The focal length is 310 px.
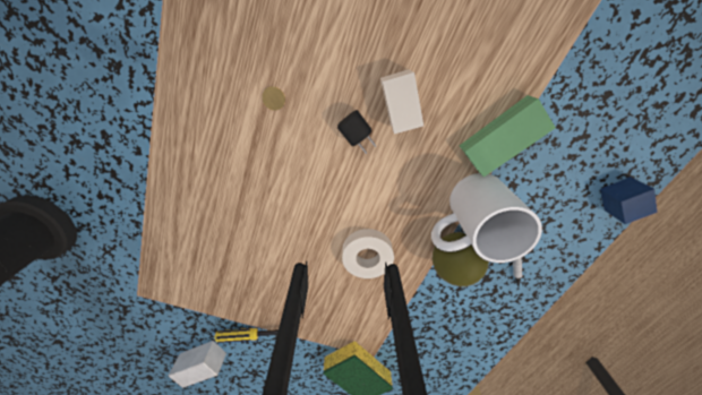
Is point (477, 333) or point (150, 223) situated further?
point (477, 333)

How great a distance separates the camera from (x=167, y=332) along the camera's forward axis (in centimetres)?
50.4

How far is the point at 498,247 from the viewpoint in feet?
1.145

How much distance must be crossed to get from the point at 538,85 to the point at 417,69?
129 millimetres

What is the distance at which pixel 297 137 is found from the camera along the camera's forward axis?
0.356 metres

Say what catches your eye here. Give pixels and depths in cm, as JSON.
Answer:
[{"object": "ball", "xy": [459, 263], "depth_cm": 36.1}, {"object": "plug", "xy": [354, 129], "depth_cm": 32.5}, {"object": "block", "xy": [402, 101], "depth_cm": 30.8}, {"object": "coin", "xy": [273, 97], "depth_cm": 33.4}, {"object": "mug", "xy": [499, 230], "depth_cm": 37.0}]

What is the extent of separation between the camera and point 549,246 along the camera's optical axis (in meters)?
0.425

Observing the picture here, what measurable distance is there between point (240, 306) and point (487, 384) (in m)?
2.201

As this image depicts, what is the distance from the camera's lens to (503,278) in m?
0.451

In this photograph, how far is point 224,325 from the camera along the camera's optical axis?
496 mm

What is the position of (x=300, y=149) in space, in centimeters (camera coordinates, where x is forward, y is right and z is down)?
(36.3, -5.9, -5.6)

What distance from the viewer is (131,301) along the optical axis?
0.473 m

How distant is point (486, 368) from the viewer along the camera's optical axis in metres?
0.542

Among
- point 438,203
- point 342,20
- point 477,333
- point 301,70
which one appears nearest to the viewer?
point 342,20

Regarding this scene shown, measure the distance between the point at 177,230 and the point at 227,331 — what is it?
187mm

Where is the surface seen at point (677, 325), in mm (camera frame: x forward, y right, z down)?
(1821, 1871, 731)

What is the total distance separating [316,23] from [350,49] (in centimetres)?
4.0

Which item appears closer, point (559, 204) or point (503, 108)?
point (503, 108)
